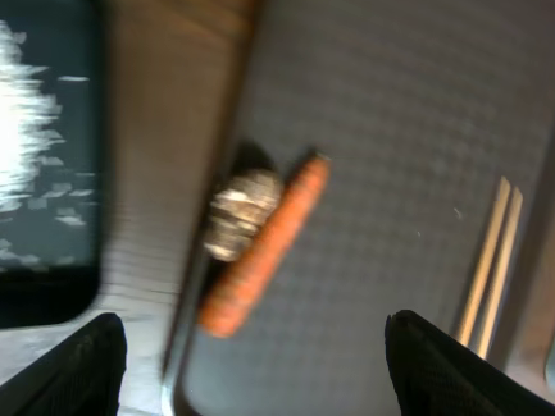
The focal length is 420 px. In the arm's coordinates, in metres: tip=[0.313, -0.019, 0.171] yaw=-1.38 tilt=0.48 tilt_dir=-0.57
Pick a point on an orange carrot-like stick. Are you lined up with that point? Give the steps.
Orange carrot-like stick: pixel (235, 295)
Going straight down, the gripper lands at: (158, 207)
Offset right in the picture ≈ 0.042 m
Offset up in the picture ≈ -0.051 m
Picture right, in the arm's axes = (cos(yaw), sin(yaw)) = (cos(-1.38), sin(-1.38)) = (0.190, -0.982)
Picture up, in the arm's axes = (-sin(yaw), cos(yaw)) = (0.982, 0.190)
Move = offset right × picture right + offset up × picture up = 0.042 × (0.190, -0.982) + (-0.051) × (0.982, 0.190) = (-0.042, -0.051) m
Target = tip + move = (0.313, -0.019) + (-0.042, -0.051) = (0.271, -0.070) m
Length of the move = √((-0.042)² + (-0.051)²) = 0.066 m
Lined up (within 0.02 m)? 0.066 ≥ 0.02, so no
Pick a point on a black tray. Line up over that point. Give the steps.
Black tray: pixel (421, 65)
Going straight down, the gripper lands at: (158, 207)
Offset right in the picture ≈ 0.193 m
Offset up in the picture ≈ 0.101 m
Picture right, in the arm's axes = (cos(yaw), sin(yaw)) = (cos(-1.38), sin(-1.38)) = (0.190, -0.982)
Picture up, in the arm's axes = (-sin(yaw), cos(yaw)) = (0.982, 0.190)
Move = offset right × picture right + offset up × picture up = 0.193 × (0.190, -0.982) + 0.101 × (0.982, 0.190) = (0.136, -0.170) m
Target = tip + move = (0.313, -0.019) + (0.136, -0.170) = (0.449, -0.189) m
Length of the move = √(0.136² + (-0.170)²) = 0.218 m
Lined up before the move (within 0.02 m)? 0.218 ≥ 0.02, so no
